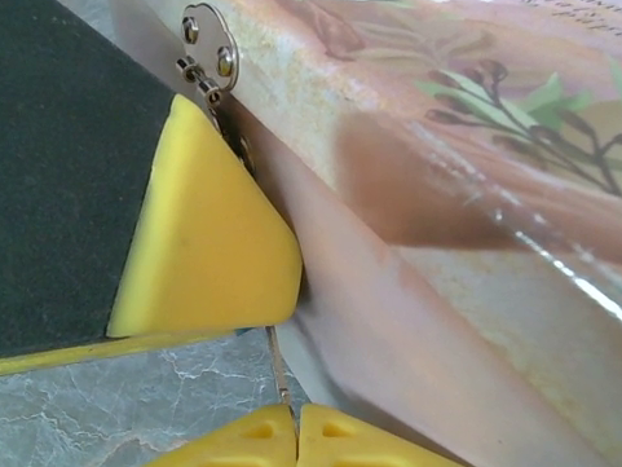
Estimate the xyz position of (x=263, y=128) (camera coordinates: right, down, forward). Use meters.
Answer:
(-0.008, -0.018, 0.086)

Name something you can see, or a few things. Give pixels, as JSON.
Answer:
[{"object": "key", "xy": [279, 370]}]

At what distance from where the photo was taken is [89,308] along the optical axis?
0.060 meters

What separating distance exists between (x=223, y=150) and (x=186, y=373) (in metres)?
0.169

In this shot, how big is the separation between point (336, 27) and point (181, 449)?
6.5 centimetres

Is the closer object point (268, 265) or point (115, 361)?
point (268, 265)

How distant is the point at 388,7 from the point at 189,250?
47mm

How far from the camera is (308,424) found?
0.081m

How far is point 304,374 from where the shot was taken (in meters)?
0.117

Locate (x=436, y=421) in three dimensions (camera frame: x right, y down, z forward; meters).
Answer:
(0.018, 0.028, 0.074)

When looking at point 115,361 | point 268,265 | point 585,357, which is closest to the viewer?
point 585,357

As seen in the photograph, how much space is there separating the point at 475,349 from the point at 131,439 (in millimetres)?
196

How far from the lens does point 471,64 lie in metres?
0.064

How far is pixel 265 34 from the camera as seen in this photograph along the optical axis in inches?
2.89

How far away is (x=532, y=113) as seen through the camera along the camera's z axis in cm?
5.5

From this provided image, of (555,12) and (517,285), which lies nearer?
(517,285)

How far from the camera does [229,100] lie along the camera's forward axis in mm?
94

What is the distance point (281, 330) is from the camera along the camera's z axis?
0.120 meters
